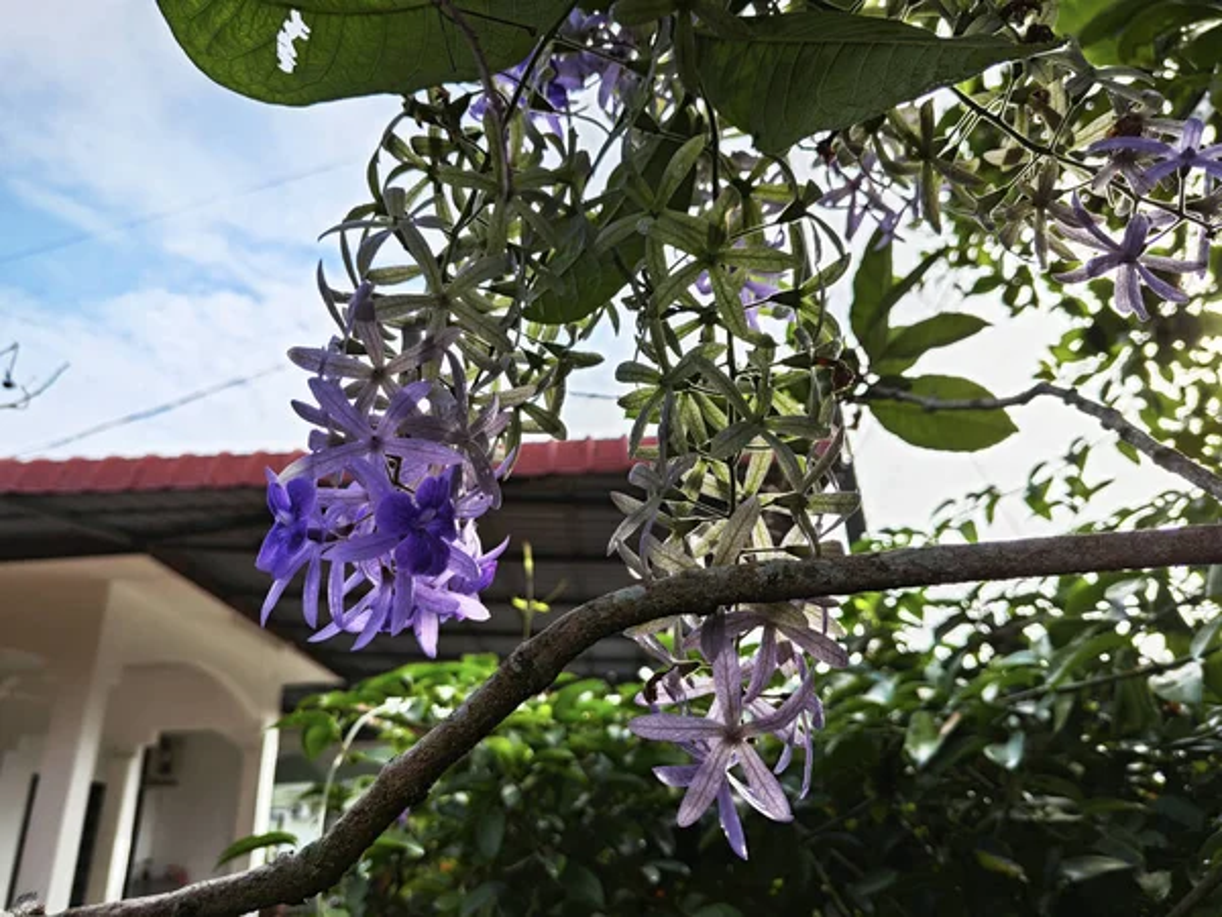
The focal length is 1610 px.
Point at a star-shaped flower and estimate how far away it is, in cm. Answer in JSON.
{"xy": [1125, 261], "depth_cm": 48.5}
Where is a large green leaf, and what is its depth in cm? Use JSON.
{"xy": [831, 72], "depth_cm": 45.2}
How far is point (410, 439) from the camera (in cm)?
45.8
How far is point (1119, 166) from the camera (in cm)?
48.4
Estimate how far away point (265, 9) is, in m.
0.461
